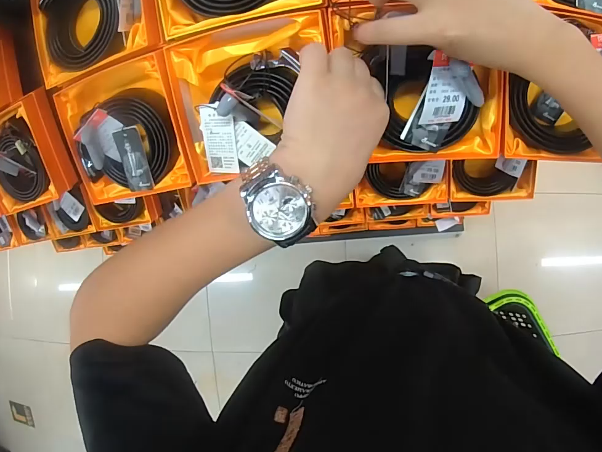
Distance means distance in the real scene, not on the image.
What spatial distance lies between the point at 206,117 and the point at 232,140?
0.036 meters

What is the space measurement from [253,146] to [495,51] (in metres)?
0.235

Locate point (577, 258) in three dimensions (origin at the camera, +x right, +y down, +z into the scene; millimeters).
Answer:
(1132, 110, 1269)

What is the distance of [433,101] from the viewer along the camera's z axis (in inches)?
11.62

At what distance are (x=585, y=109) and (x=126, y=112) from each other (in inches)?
16.60

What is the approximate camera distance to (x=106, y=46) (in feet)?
1.060

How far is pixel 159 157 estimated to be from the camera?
391 mm

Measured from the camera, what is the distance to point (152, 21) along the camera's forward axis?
0.310 m

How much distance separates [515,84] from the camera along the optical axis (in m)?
0.291

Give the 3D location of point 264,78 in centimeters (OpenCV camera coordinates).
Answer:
(-3.6, -13.4, 32.9)

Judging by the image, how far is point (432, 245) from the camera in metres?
1.466

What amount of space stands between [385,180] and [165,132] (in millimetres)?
362

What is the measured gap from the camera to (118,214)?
702mm

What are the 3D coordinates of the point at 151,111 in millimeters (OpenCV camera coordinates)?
(-161, -122, 369)

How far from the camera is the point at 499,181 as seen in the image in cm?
55.3

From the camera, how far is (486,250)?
1397 millimetres
